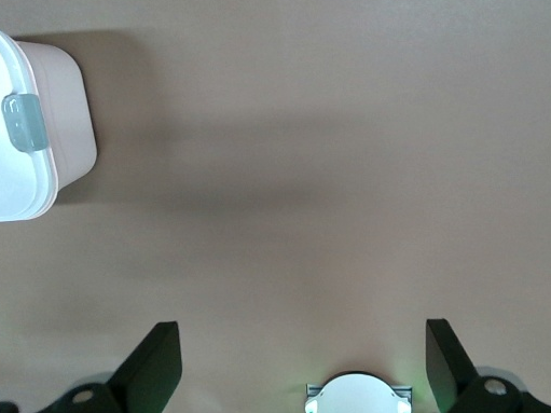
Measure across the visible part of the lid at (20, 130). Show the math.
Real size ≈ 20.4 cm
Edge pixels: (20, 50), (20, 219)
Size in the image = 219 - 50 = 169 px
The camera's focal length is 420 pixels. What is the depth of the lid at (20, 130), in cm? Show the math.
Depth = focal length · real size / size in the image = 420 · 20.4 / 169 = 50.7 cm
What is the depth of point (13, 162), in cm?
48.6
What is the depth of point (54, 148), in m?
0.507
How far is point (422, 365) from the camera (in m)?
0.717
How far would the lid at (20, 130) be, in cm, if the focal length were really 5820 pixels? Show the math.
Depth = focal length · real size / size in the image = 5820 · 20.4 / 169 = 702.5 cm
